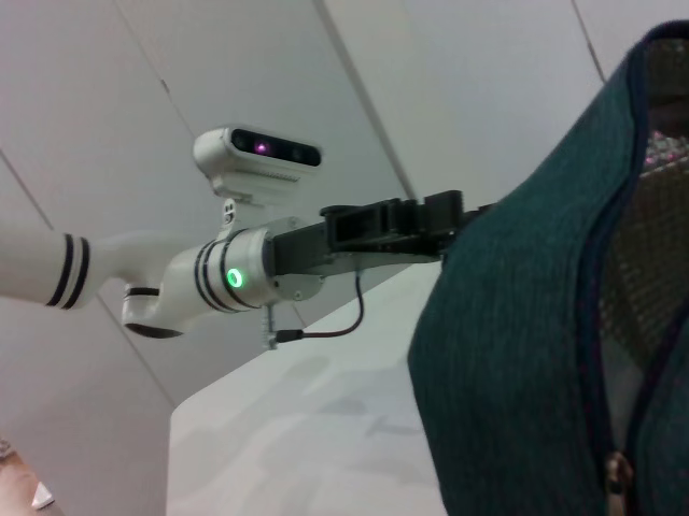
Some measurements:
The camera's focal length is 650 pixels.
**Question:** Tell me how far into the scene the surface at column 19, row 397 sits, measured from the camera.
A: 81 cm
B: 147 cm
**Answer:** B

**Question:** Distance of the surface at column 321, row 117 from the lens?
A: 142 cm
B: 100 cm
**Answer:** A

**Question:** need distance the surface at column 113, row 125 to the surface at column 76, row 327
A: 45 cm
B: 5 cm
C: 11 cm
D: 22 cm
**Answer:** A

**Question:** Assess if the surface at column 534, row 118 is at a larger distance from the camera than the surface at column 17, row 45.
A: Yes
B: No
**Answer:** B

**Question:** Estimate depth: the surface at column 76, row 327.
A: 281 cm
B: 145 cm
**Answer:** B

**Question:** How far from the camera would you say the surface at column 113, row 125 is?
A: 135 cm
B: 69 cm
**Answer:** A

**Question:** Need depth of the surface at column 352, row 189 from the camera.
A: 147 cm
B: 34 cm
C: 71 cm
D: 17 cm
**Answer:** A

